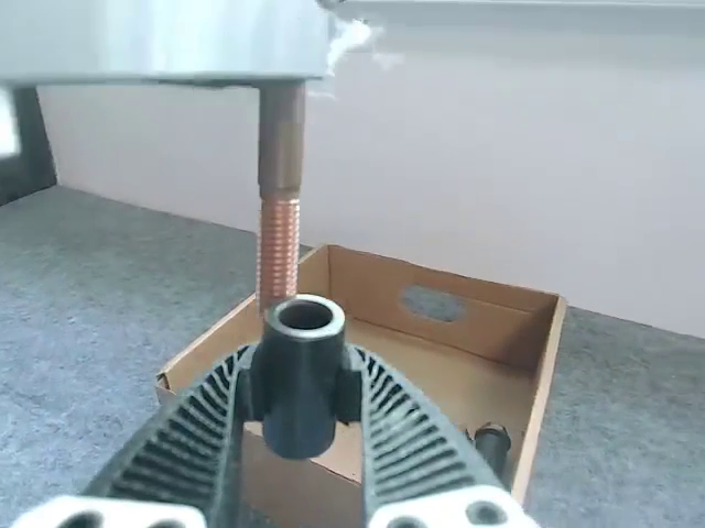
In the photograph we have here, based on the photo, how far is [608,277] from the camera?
413 mm

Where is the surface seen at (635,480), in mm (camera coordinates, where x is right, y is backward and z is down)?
(151, -275, 120)

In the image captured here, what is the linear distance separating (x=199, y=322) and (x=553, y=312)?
285 millimetres

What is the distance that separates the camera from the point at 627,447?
0.29 m

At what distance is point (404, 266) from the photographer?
0.38 metres

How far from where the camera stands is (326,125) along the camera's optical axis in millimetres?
481

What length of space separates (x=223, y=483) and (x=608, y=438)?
0.939 ft

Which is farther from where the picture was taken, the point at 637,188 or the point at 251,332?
the point at 637,188

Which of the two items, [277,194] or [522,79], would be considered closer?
[277,194]

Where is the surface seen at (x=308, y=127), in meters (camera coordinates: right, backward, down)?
(-0.052, -0.491, -0.135)

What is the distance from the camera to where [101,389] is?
0.35 metres

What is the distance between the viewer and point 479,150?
0.42 m

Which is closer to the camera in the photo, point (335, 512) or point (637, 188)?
point (335, 512)

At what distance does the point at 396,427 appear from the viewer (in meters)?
0.09

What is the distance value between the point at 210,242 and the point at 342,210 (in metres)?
0.17

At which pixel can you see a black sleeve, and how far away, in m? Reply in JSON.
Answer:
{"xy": [300, 364], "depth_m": 0.107}

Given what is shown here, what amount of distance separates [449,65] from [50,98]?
1.866 ft

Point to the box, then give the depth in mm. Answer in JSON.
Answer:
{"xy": [509, 321], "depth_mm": 352}

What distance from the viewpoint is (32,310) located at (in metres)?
0.44
